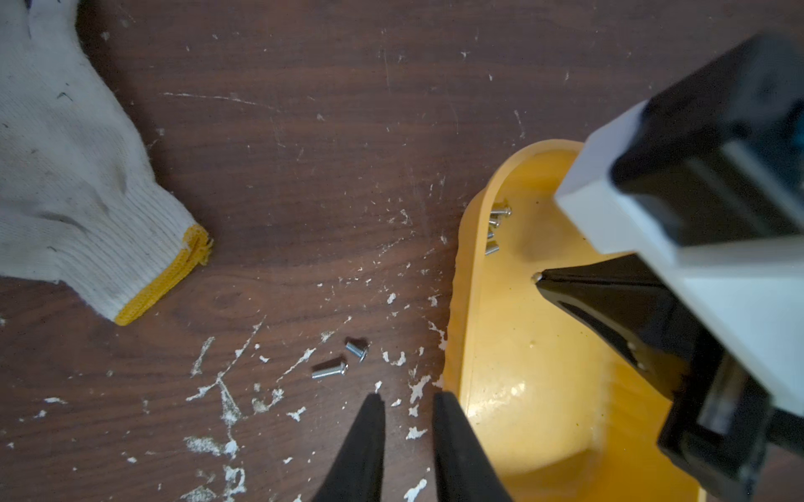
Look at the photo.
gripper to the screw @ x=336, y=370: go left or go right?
left
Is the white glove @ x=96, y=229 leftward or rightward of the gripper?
left
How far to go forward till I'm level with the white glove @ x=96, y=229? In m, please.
0.090
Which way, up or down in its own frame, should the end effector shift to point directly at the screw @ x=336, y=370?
down
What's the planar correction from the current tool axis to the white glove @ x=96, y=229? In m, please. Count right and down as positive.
[-0.181, -0.023]
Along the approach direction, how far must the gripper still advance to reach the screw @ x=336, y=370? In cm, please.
7.3
